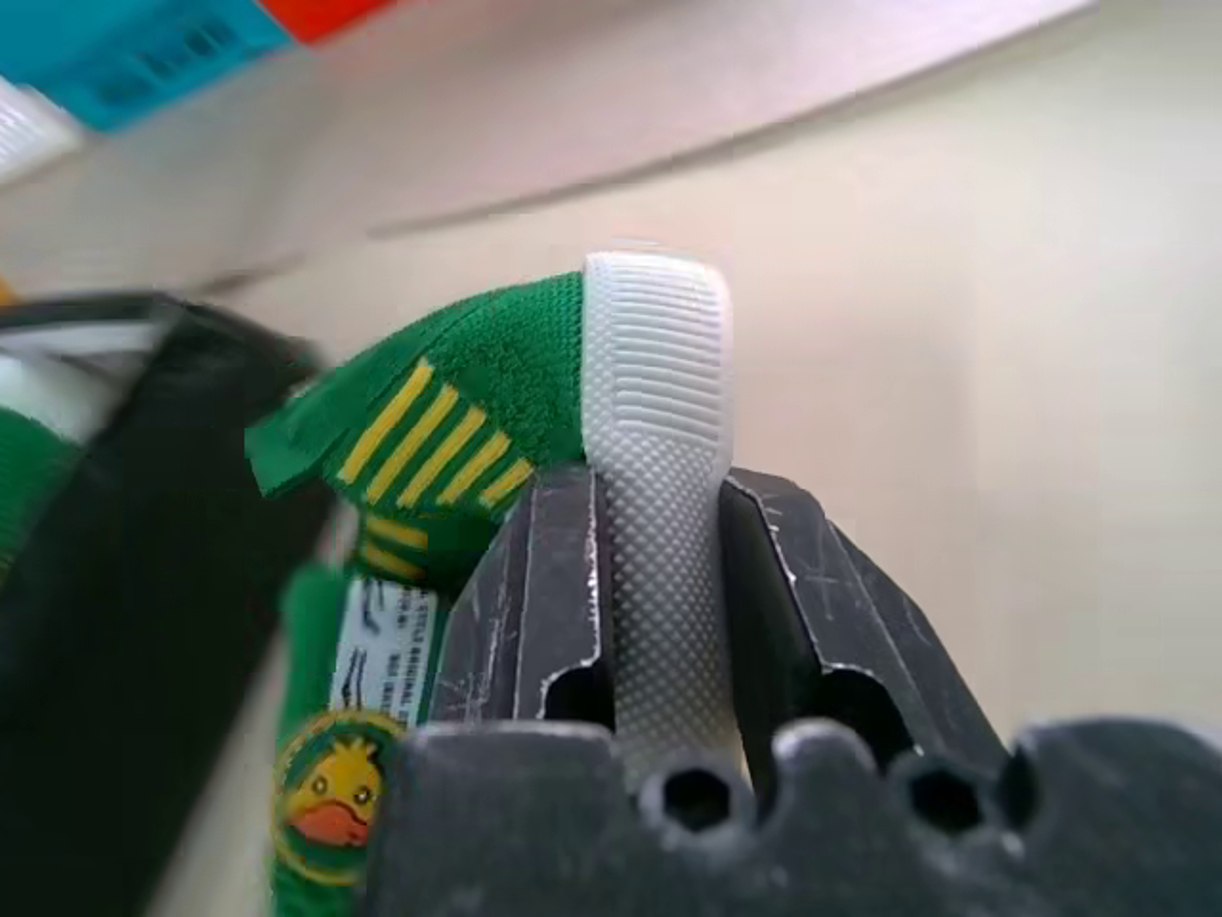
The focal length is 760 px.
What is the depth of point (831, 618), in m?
0.07
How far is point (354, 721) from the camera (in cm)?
11.3
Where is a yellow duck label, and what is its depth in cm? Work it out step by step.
Location: (333, 768)
Edges: (302, 873), (352, 711)
Apparent size = sqrt((352 - 302)**2 + (873 - 711)**2) = 170 px
Physical size ~ 2.5 cm
Depth = focal length * physical size / apparent size = 760 * 2.5 / 170 = 11.2 cm
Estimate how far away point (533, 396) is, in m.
0.10
